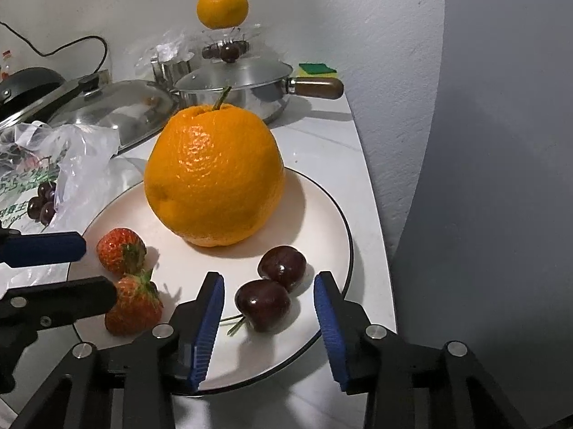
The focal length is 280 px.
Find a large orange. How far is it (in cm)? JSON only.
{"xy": [214, 177], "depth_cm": 14.4}
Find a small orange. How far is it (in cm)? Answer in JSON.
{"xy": [223, 7], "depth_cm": 38.6}
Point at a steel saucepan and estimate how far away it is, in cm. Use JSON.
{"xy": [247, 90], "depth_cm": 30.8}
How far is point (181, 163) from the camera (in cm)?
14.5
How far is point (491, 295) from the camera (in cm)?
22.7
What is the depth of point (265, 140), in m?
0.162
